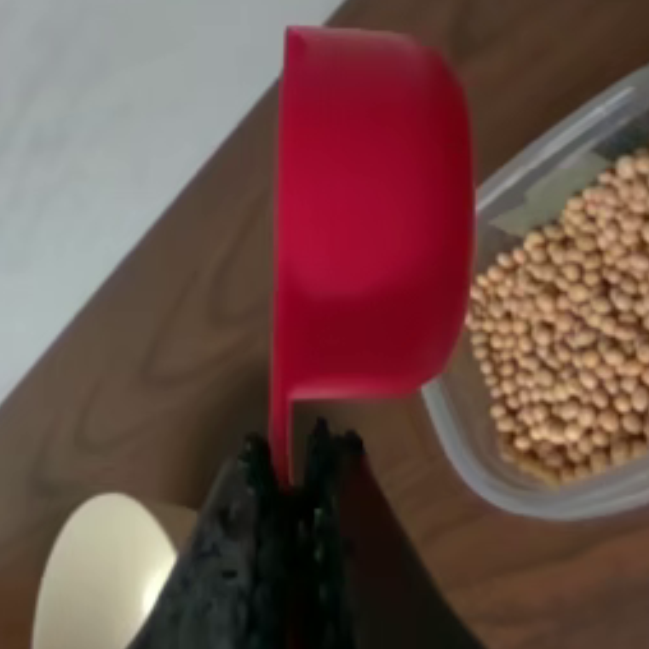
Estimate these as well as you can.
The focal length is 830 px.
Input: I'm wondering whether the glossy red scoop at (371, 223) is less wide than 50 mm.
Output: Yes
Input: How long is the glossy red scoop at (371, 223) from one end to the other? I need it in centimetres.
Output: 4.4 cm
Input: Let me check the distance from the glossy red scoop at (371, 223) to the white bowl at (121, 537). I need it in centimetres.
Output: 40.3 cm
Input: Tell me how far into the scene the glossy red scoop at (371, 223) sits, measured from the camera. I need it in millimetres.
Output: 92 mm
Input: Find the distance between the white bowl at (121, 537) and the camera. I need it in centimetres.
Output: 44.4 cm
